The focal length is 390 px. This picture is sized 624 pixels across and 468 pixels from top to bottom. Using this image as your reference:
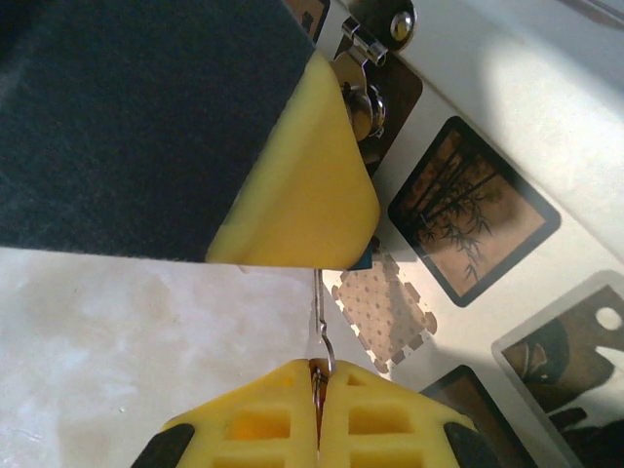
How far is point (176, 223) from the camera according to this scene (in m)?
0.05

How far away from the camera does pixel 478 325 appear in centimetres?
7.5

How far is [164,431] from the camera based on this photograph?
62 millimetres

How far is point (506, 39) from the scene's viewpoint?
6.2cm

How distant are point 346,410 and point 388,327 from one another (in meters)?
0.03

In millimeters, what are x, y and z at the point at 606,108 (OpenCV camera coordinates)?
(40, -18, 52)

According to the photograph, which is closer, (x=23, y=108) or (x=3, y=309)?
(x=23, y=108)

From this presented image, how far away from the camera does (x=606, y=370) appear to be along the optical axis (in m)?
0.06

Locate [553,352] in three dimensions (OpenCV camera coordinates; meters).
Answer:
(0.040, 0.019, 0.063)

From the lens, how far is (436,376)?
3.39 inches

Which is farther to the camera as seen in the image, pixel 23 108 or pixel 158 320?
pixel 158 320

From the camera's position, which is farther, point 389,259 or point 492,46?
point 389,259

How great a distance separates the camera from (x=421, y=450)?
0.190 feet

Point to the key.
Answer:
(320,323)

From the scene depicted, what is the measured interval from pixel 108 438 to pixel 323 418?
141 mm

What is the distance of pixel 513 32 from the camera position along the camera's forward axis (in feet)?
0.20

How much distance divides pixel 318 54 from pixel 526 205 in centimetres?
4.1

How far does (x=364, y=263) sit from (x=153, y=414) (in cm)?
13.4
